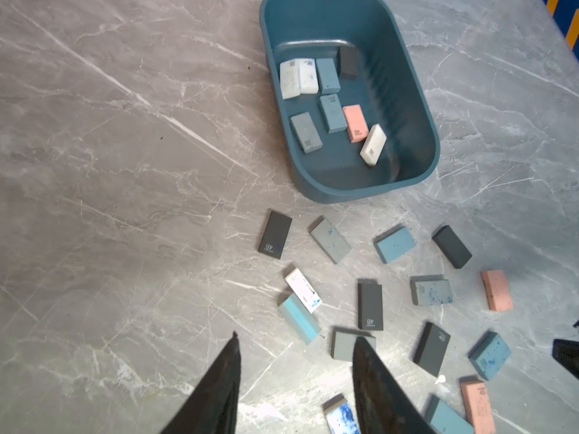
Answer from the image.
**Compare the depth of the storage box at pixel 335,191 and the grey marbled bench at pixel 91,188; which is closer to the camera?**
the storage box

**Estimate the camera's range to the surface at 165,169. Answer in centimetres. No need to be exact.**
27 centimetres

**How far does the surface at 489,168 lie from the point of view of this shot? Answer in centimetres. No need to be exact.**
34 centimetres

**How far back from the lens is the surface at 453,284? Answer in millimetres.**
289 millimetres

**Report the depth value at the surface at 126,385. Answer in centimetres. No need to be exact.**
23 centimetres

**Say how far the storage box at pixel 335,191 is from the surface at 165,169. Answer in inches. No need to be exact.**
7 inches

